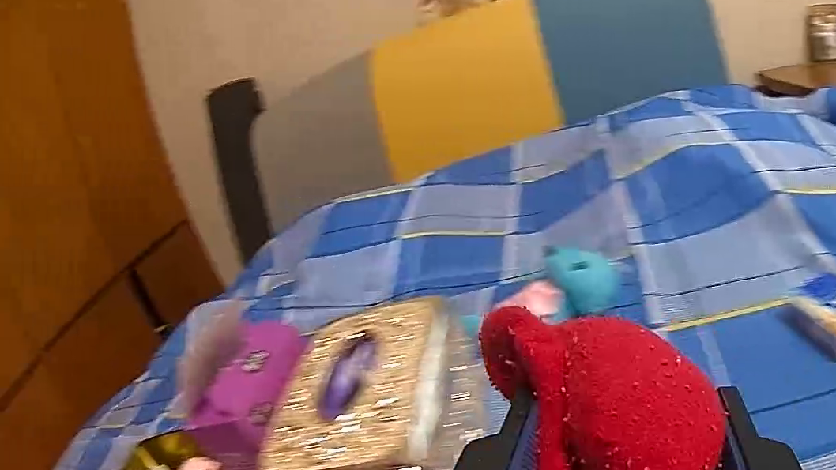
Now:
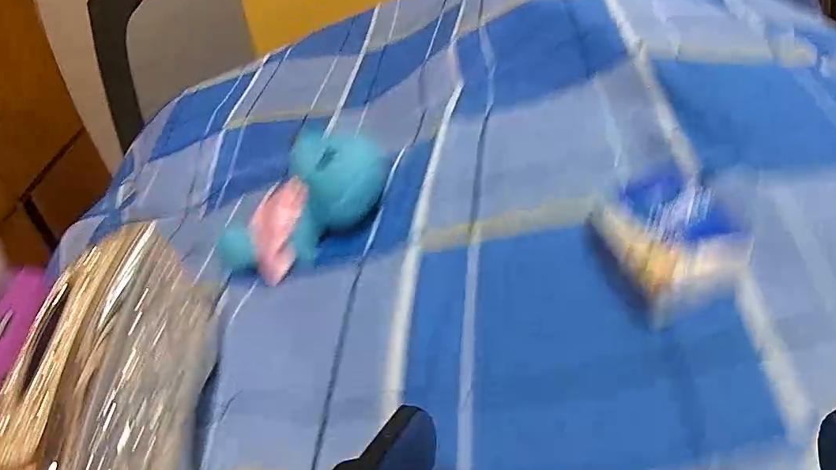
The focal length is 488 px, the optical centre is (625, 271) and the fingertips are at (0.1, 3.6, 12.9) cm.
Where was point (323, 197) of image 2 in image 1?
[577, 294]
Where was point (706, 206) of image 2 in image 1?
out of view
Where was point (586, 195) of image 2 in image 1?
[772, 294]
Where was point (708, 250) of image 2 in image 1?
out of view
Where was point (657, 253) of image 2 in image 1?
out of view
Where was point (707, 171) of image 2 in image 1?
out of view
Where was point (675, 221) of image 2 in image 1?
out of view
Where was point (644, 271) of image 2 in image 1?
[829, 331]
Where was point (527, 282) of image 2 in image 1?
[751, 346]
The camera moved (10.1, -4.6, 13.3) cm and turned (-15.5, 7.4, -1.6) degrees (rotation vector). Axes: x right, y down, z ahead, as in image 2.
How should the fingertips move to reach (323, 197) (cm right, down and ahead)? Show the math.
Same point in image 1: (577, 294)
Lens distortion: too large to triangulate
Estimated depth: about 26.4 cm
Right of the camera: about -19.1 cm
Down from the camera: about -4.7 cm
Offset = (right, down, depth) - fingertips = (-19.1, -4.7, 26.4) - (0.1, 3.6, 12.9) = (-19.2, -8.3, 13.5) cm
If I closed now, would that point be between the fingertips? no
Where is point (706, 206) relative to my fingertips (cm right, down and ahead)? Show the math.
Same point in image 1: out of view, so can't triangulate
Estimated depth: about 23.3 cm
Right of the camera = (x - centre x) * depth / focal length = (706 - 625) * 23.3 / 488 = 3.9 cm
Down from the camera = (y - centre y) * depth / focal length = (206 - 271) * 23.3 / 488 = -3.1 cm
Offset = (right, down, depth) - fingertips = (3.9, -3.1, 23.3) - (0.1, 3.6, 12.9) = (3.8, -6.7, 10.4) cm
If I closed now, would that point be between the fingertips? no
